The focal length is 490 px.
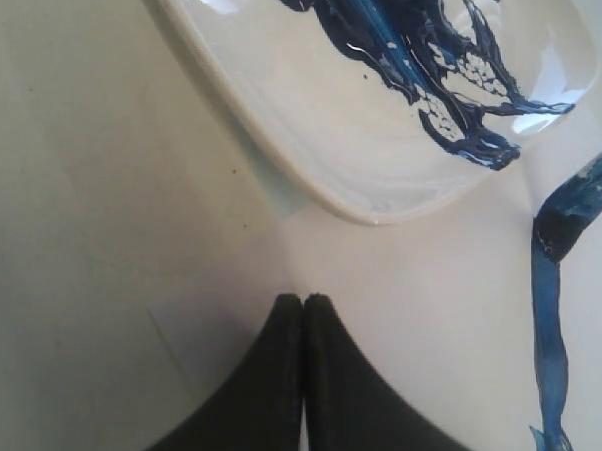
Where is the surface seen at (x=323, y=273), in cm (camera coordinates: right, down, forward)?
(0.7, 1.4, 14.6)

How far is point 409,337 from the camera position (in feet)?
0.529

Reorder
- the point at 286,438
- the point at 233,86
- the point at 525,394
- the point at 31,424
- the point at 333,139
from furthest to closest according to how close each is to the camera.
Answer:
the point at 525,394
the point at 333,139
the point at 233,86
the point at 31,424
the point at 286,438

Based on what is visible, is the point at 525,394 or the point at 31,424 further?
the point at 525,394

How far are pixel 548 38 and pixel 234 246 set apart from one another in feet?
0.671

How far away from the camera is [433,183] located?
161 mm

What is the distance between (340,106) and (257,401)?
0.107m

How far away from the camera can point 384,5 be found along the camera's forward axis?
18.1 cm

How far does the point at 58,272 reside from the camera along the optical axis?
4.04 inches

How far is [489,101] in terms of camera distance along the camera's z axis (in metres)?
0.206

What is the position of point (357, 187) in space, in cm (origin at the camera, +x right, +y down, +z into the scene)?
(1.7, -1.1, 14.8)

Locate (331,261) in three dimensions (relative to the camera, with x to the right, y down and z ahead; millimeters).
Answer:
(9, 11, 149)

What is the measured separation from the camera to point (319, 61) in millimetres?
156

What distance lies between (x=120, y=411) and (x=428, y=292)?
0.107 m

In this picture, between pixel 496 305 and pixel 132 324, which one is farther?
pixel 496 305

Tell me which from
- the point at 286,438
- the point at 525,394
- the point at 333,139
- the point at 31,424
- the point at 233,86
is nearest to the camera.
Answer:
the point at 286,438

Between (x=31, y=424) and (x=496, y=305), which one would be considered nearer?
(x=31, y=424)

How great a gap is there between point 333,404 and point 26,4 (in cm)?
10.9

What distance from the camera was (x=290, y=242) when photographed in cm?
14.1

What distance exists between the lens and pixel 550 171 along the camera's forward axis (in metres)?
0.252

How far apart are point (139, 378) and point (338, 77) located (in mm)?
107

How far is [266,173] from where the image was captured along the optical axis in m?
0.142

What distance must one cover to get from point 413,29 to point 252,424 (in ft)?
0.544
